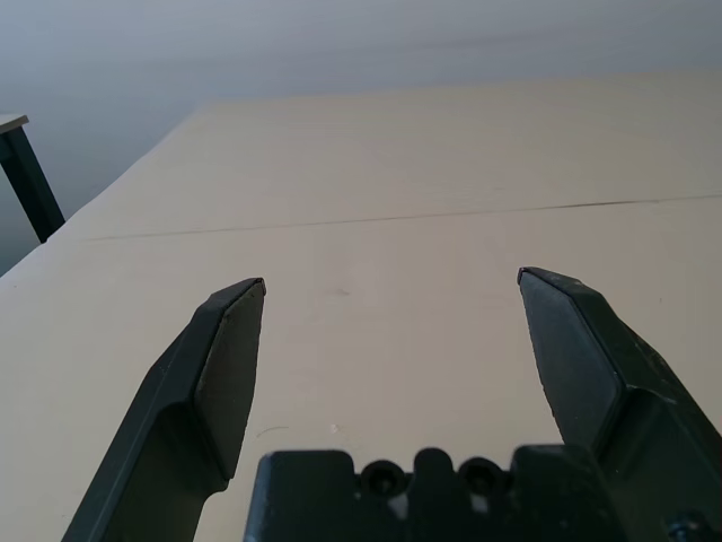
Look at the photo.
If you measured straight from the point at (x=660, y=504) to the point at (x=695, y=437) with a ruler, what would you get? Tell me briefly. About 1.3 cm.
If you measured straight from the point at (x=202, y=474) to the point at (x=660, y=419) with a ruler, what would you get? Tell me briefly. About 8.3 cm.
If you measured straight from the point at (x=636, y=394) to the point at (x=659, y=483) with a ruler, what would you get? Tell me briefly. About 1.4 cm.
